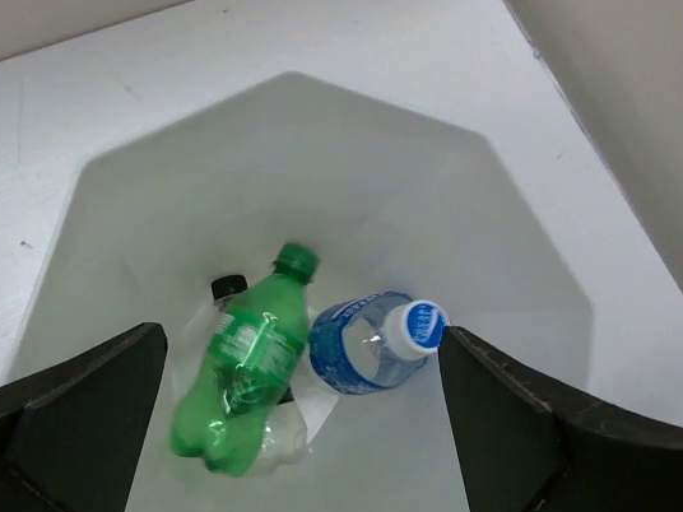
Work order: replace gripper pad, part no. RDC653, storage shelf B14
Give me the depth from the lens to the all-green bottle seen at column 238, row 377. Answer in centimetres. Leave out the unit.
34.6
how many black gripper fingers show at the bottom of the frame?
Two black gripper fingers are visible.
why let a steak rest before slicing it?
Resting helps the meat keep more of its juices when it's cut.
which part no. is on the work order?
RDC653
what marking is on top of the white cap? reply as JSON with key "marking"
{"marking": "blue disc with white marks"}
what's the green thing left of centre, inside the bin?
It's a green plastic bottle.
